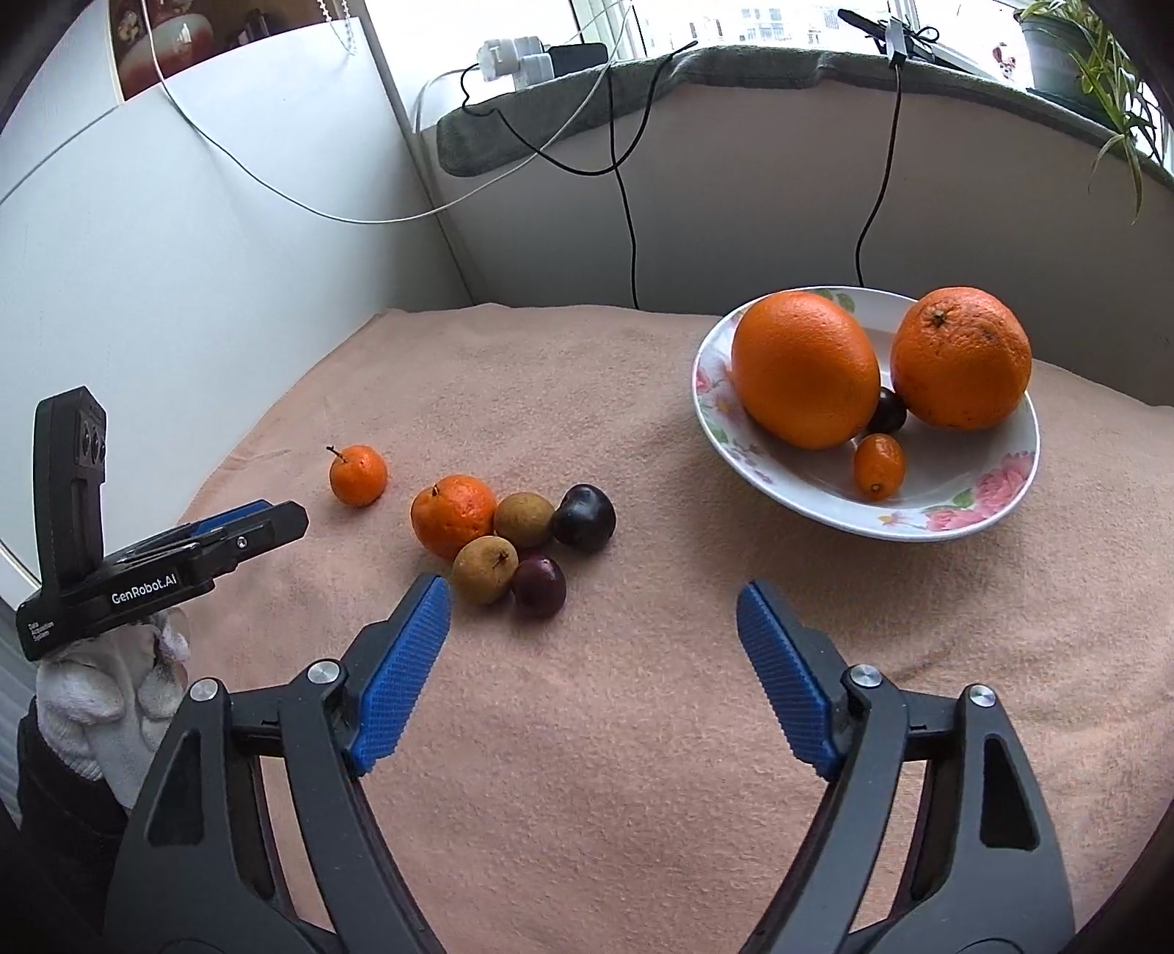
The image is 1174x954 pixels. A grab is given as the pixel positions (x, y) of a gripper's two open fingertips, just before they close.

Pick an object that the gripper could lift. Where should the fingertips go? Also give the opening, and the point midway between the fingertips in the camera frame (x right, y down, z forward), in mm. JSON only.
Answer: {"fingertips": [[321, 500], [409, 466]], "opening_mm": 69, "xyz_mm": [-138, 13, 250]}

